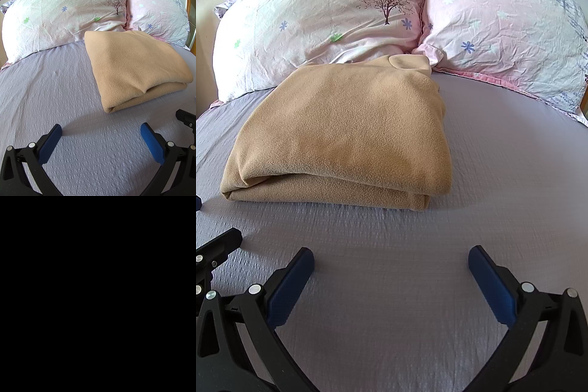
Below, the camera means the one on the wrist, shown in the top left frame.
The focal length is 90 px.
[request] Compute the depth of the tan fleece garment near (134, 66) in camera coordinates.
[reply] 12.3 cm.
[request] What's the depth to the lilac bedsheet near (56, 94)?
[reply] 15.6 cm.
[request] Camera distance of the spot at (76, 110)?
[reply] 13.3 cm.
[request] Find the distance between the lilac bedsheet near (56, 94) and the spot at (74, 110).
[reply] 5.4 cm.
[request] Work out how far the spot at (96, 144) is from the camera's viewpoint.
[reply] 10.2 cm.
[request] Compared with the spot at (37, 87), is the spot at (60, 122) farther from the camera? (Y/N)
[reply] N.
